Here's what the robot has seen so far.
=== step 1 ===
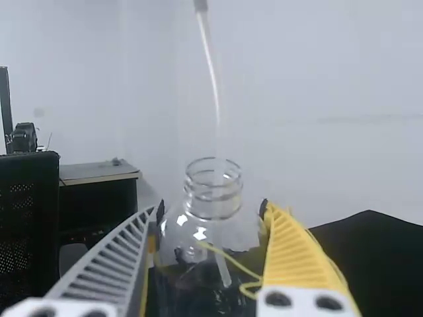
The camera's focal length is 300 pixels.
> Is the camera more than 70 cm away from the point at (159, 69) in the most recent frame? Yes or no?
Yes.
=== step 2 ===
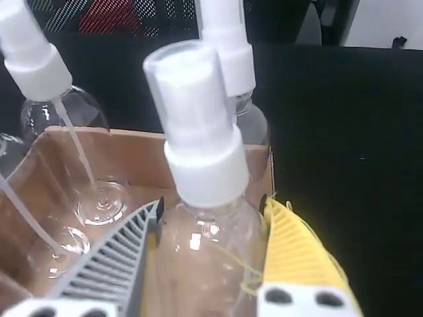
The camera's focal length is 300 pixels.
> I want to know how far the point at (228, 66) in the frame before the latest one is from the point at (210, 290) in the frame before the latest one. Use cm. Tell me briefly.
Roughly 90.8 cm in a straight line.
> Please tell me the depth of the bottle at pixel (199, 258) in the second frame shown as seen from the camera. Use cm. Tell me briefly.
Looks like 10.5 cm.
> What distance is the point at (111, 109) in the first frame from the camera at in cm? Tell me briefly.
149.2 cm from the camera.
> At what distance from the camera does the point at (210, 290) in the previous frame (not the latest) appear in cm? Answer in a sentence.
The point at (210, 290) in the previous frame (not the latest) sits about 10.7 cm away.
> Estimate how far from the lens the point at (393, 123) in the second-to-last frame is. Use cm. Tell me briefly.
Estimated at 57.7 cm.
